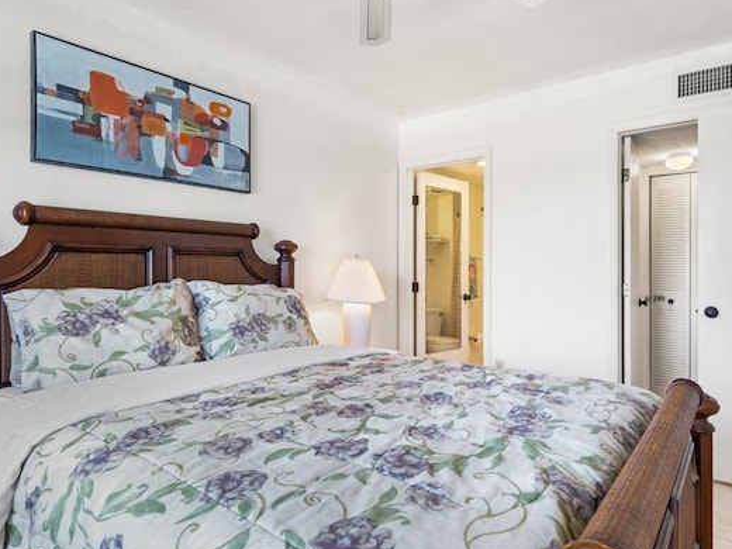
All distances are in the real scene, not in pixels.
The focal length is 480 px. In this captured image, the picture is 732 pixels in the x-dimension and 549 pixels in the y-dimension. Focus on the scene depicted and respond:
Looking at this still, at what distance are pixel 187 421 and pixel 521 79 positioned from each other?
2.99 meters

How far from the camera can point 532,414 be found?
4.41 ft

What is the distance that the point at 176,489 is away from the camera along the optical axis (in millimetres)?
933

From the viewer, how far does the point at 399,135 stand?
4211 millimetres

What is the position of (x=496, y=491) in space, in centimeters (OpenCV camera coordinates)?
(24, 39, 87)

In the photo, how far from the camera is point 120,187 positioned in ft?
7.97

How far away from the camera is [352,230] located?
3739mm

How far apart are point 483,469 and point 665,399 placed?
0.79 m

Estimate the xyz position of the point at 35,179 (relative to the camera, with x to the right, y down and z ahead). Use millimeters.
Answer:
(-1414, -409, 2174)

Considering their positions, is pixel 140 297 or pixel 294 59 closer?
pixel 140 297

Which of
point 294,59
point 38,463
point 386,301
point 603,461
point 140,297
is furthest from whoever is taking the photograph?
point 386,301

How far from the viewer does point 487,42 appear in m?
2.73

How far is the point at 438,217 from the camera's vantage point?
563cm

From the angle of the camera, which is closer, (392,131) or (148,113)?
(148,113)

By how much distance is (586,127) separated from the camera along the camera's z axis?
10.3ft

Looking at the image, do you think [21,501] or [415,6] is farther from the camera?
[415,6]

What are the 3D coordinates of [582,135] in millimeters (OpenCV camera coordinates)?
(1456, -933, 3168)

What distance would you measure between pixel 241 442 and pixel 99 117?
1.89 m

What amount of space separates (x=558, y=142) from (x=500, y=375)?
2.06 m

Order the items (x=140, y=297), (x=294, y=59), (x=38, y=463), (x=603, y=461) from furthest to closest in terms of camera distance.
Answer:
(x=294, y=59) > (x=140, y=297) > (x=38, y=463) > (x=603, y=461)

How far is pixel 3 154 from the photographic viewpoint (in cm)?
208

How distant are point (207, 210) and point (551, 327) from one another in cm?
236

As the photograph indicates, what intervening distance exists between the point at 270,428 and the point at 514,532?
0.69 metres
